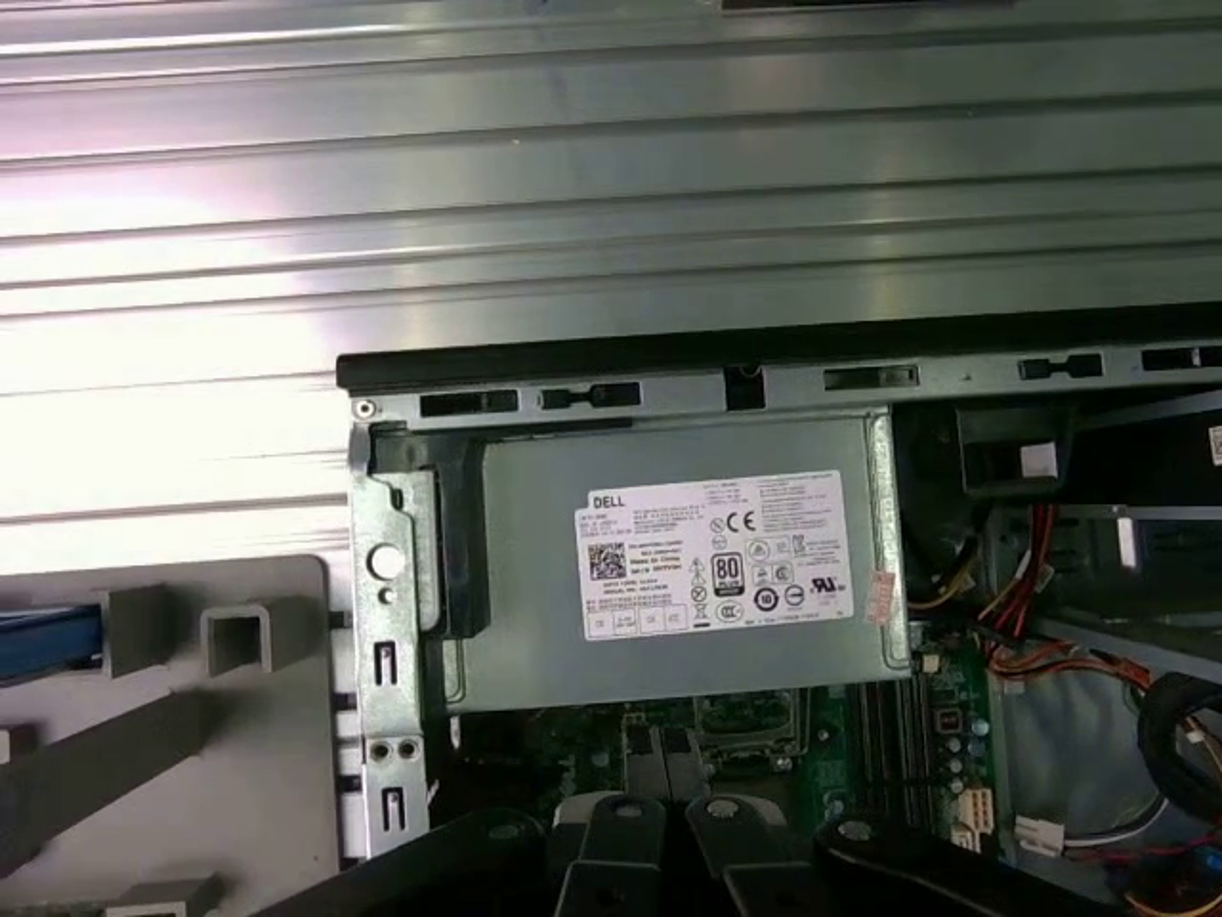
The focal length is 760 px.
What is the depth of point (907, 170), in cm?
38.6
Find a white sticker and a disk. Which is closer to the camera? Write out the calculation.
White sticker: at (718, 556), depth ≈ 21.7 cm
Disk: at (39, 640), depth ≈ 29.1 cm
Depths: 21.7 < 29.1
Answer: white sticker
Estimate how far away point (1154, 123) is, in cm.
39.0
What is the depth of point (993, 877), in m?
0.092
